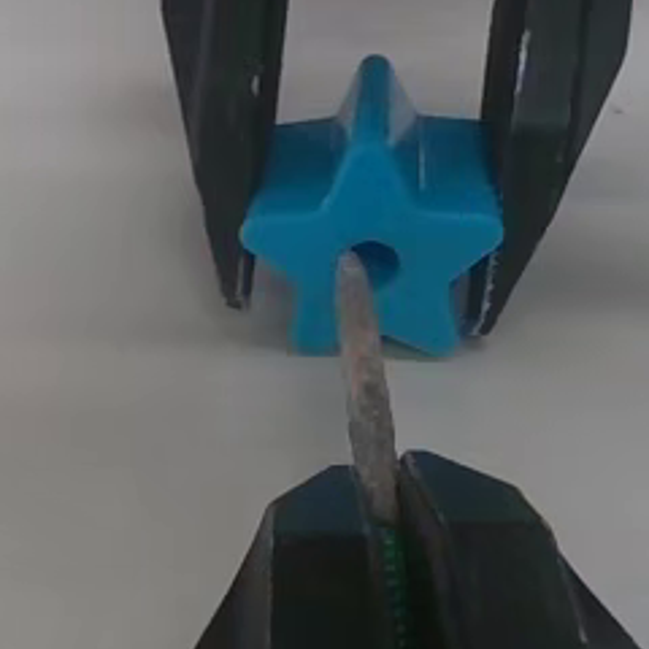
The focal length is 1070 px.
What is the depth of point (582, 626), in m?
0.070
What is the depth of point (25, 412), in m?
0.140
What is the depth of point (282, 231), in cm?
13.9
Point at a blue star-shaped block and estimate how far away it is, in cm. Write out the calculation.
Pixel: (369, 239)
Opposite edges: (266, 178), (491, 256)
Apparent span = sqrt((491 - 266)^2 + (256 - 178)^2) = 238 px
Actual span ≈ 3.2 cm
Distance from the camera = focal length * actual span / apparent span = 1070 * 3.2 / 238 = 14.4 cm
